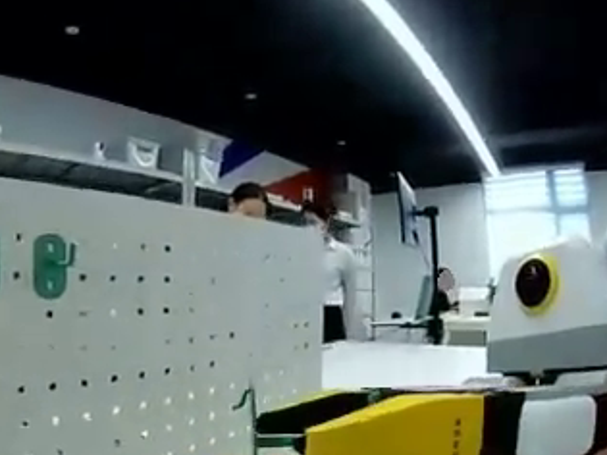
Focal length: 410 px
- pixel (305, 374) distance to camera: 47.3 cm
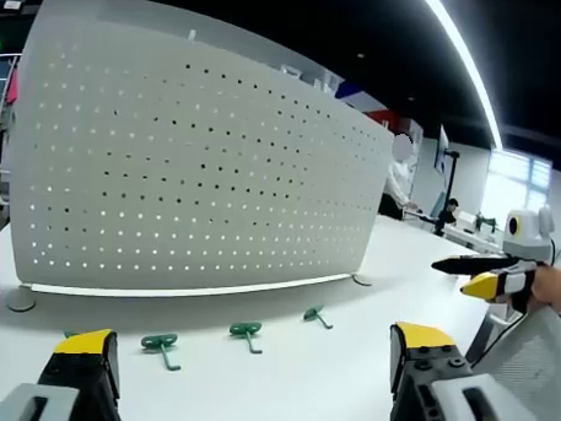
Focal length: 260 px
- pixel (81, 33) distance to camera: 18.7 cm
